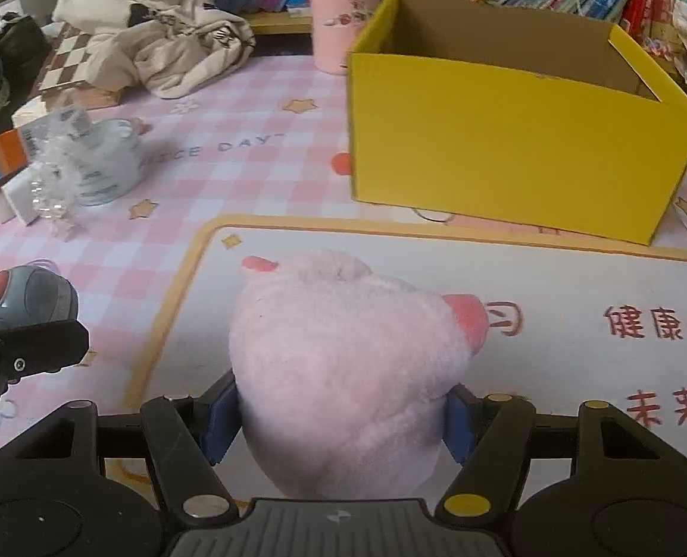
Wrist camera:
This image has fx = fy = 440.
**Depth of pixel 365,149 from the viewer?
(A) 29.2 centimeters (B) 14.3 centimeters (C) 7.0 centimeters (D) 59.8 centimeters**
(A) 29.2 centimeters

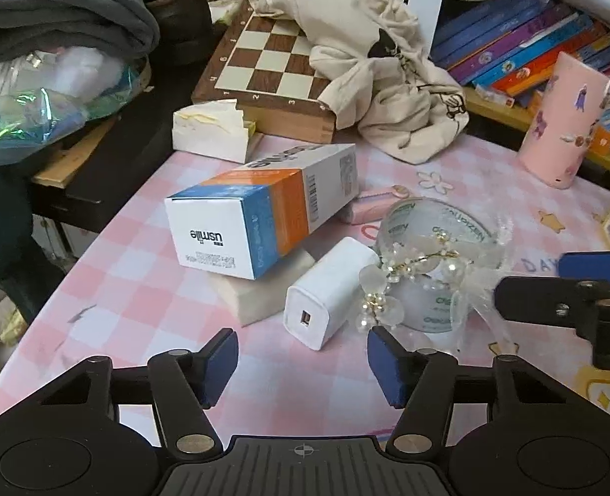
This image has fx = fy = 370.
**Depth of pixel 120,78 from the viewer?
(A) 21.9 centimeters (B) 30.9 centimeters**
(B) 30.9 centimeters

